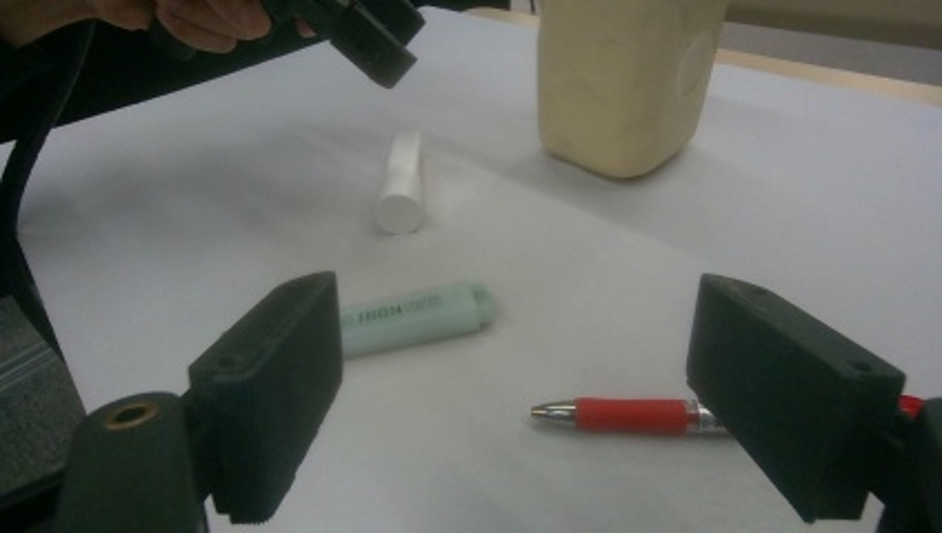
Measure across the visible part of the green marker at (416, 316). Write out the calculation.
Real size ≈ 2.4 cm
Opposite edges: (411, 291), (422, 343)
Apparent size = √((422 - 411)² + (343 - 291)²) = 53 px
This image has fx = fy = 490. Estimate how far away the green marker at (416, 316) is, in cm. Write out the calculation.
Depth = focal length × real size / apparent size = 490 × 2.4 / 53 = 22.2 cm
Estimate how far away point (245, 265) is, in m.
0.27
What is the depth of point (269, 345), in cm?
7.0
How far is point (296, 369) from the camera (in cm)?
7.6
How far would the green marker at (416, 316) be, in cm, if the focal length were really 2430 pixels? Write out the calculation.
Depth = focal length × real size / apparent size = 2430 × 2.4 / 53 = 110.0 cm
